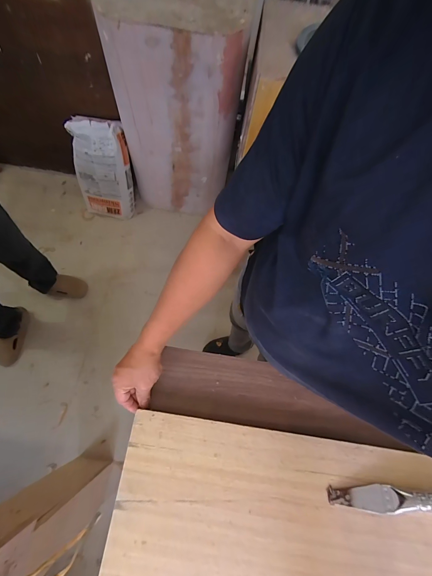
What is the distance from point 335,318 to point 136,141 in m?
1.30

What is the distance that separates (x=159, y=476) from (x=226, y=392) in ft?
0.55

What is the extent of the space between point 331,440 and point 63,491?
0.82 meters

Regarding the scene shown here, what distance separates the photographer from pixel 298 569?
0.38 m

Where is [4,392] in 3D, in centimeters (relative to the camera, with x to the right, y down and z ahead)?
(-91.5, 44.9, 107.4)

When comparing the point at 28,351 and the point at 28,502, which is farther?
the point at 28,351

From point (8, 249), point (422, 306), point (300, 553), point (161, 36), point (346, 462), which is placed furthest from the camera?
point (8, 249)

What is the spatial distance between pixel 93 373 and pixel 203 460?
0.96 meters

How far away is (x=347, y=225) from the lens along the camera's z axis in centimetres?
21.6

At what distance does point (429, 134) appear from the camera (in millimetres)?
156

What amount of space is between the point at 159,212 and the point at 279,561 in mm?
1467

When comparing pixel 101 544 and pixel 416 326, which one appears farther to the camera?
pixel 101 544

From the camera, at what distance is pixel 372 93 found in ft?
0.54

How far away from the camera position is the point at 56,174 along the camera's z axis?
1599 millimetres

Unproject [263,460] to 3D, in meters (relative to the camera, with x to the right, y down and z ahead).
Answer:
(0.075, 0.281, 0.426)

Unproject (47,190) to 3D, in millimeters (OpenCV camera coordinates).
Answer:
(-1066, -615, 1568)

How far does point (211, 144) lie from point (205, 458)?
1141mm

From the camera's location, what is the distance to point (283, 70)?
2.525 feet

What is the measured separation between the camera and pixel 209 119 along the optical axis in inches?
41.85

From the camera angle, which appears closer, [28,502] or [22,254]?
[28,502]

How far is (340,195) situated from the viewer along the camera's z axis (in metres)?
0.21

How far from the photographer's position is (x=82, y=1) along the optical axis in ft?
3.08

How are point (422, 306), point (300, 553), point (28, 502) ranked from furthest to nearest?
1. point (28, 502)
2. point (300, 553)
3. point (422, 306)
